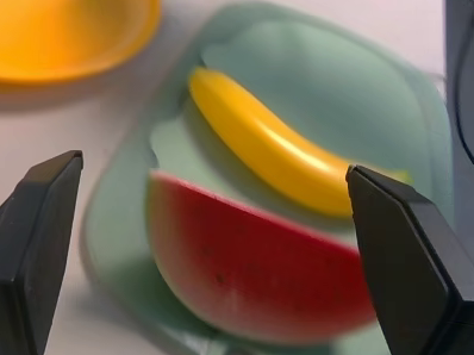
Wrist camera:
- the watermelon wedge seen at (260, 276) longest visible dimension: 0.11 meters
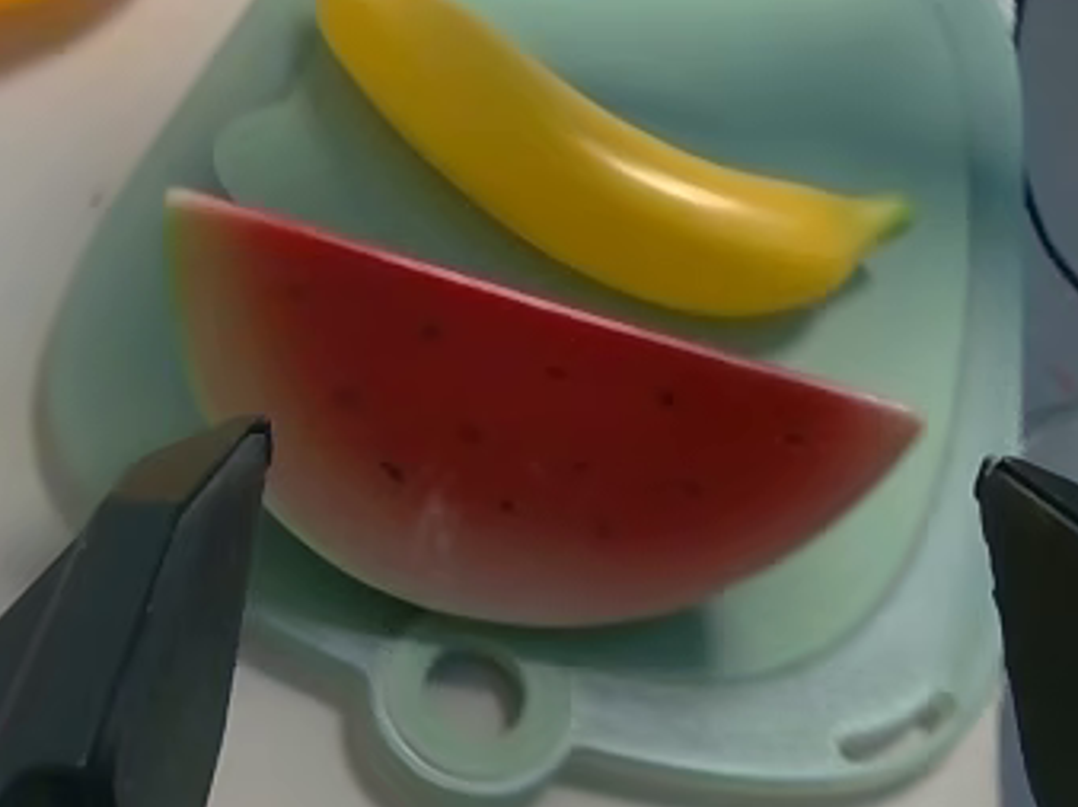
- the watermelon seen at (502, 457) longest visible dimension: 0.11 meters
